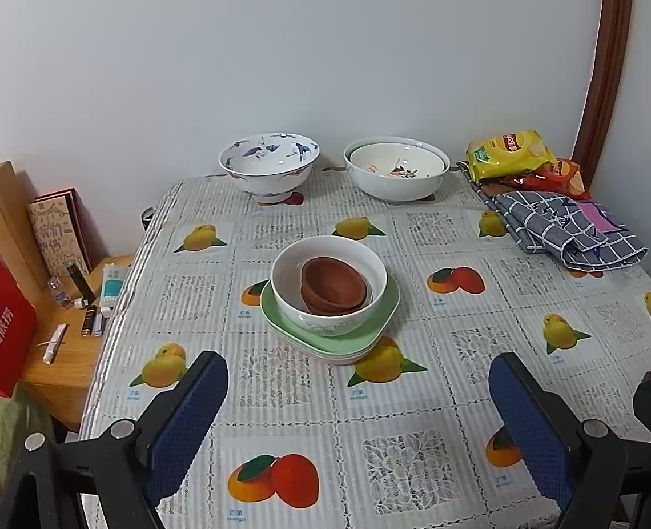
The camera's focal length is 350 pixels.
[request] Which is the more distant of point 148,221 and point 95,397?
[reply] point 148,221
[request] Please report the distance between the lens and point 471,369.
[reply] ~355 mm
[request] How far away does point 251,114 sit from the point where this was shot?
[reply] ~643 mm
[request] What's farther from the viewpoint: point 424,421 or point 282,84?
[reply] point 282,84
[request] Tell me how far it is between point 95,397 and point 251,114.
[reply] ~564 mm
[request] Depth to point 593,283, please.
[reply] ~444 mm
